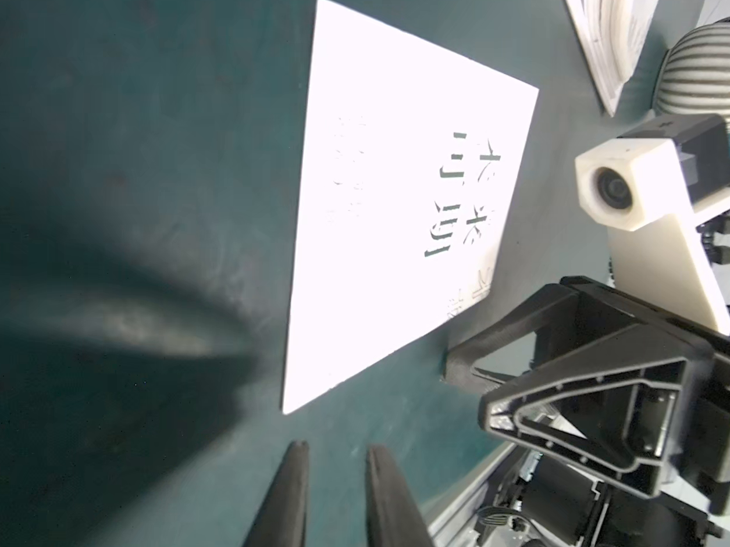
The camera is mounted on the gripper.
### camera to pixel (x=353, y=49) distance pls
8.8cm

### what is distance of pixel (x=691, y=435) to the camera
17.6cm

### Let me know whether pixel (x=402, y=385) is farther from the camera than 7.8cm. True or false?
True

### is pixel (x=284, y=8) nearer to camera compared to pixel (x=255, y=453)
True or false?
True

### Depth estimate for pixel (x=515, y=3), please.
14.0cm

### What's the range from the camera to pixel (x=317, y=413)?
12.5cm

